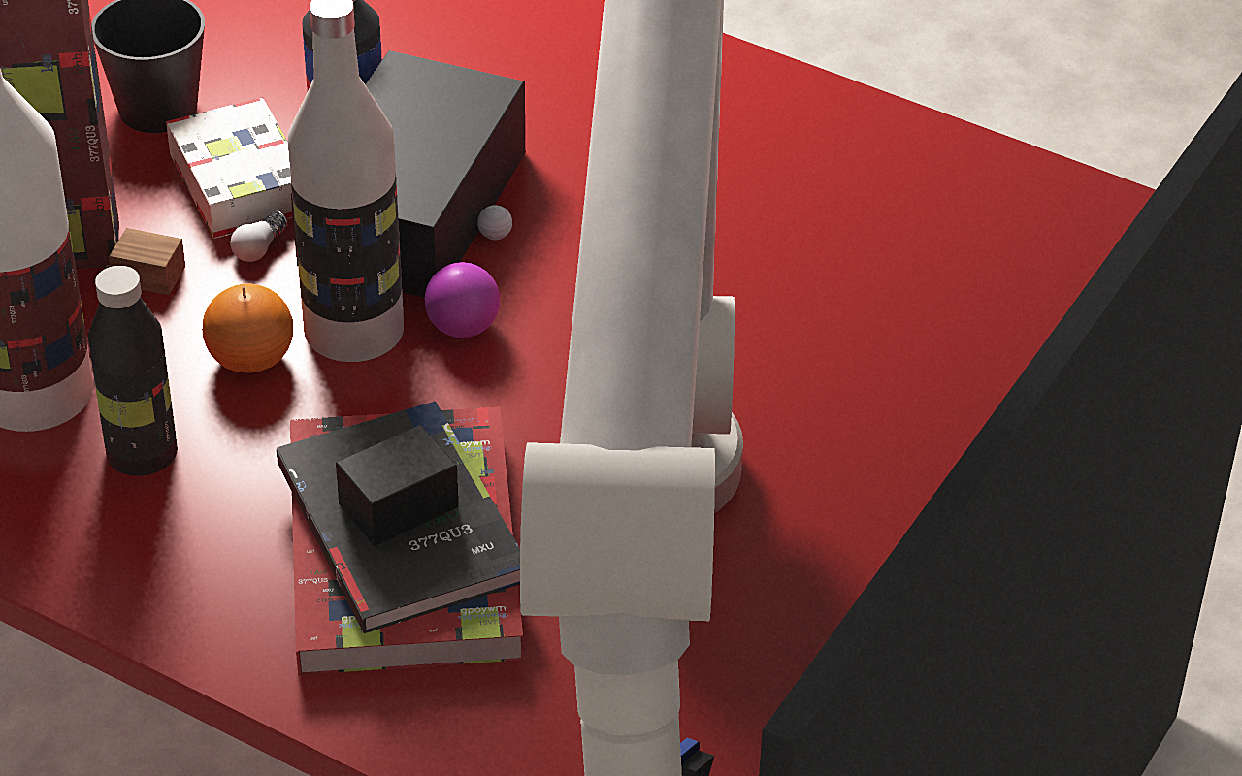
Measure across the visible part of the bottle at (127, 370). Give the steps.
Physical size ≈ 5.0 cm
Edges: (94, 375), (166, 365)
Size in the image = √((166 − 94)² + (375 − 365)²) = 73 px
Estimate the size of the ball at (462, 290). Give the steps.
Physical size ≈ 5.5 cm
Edges: (462, 263), (462, 337)
Size in the image = 337 − 263 = 74 px
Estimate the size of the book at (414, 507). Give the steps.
Physical size ≈ 12.6 cm
Edges: (323, 554), (477, 476)
Size in the image = √((477 − 323)² + (554 − 476)²) = 173 px
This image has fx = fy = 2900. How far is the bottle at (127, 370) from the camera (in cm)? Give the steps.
Depth = focal length × physical size / size in the image = 2900 × 5.0 / 73 = 198.6 cm
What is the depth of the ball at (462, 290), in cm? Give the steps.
Depth = focal length × physical size / size in the image = 2900 × 5.5 / 74 = 215.5 cm
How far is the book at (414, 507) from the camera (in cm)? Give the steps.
Depth = focal length × physical size / size in the image = 2900 × 12.6 / 173 = 211.2 cm
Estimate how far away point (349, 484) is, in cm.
198.1
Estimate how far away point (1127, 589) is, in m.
2.290
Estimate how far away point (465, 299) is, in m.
2.164
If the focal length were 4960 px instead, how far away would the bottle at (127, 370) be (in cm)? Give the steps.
Depth = focal length × physical size / size in the image = 4960 × 5.0 / 73 = 339.7 cm
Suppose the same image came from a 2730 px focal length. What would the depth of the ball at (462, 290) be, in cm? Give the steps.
Depth = focal length × physical size / size in the image = 2730 × 5.5 / 74 = 202.9 cm
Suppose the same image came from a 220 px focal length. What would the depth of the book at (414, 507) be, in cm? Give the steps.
Depth = focal length × physical size / size in the image = 220 × 12.6 / 173 = 16.0 cm
